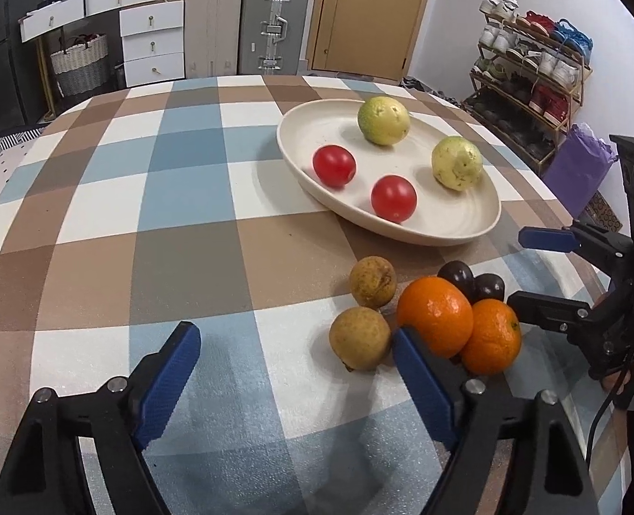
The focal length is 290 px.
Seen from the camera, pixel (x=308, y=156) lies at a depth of 9.8in.
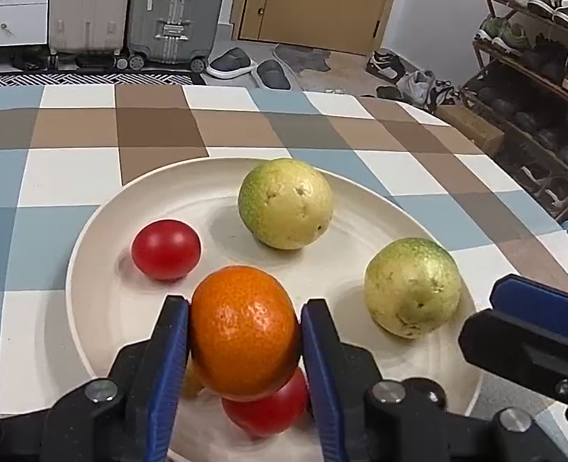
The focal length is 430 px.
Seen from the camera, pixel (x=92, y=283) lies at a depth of 7.5in.
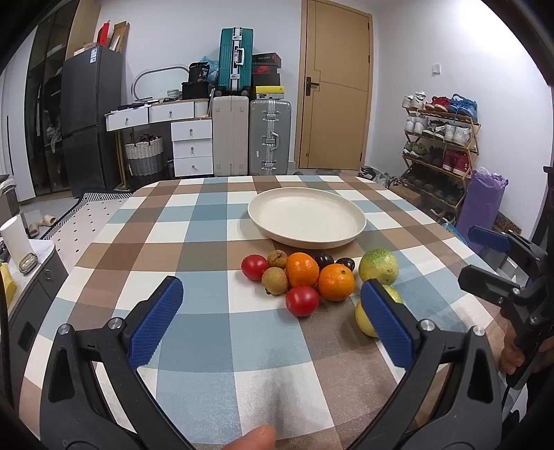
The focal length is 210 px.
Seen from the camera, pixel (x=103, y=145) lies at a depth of 72.0in.
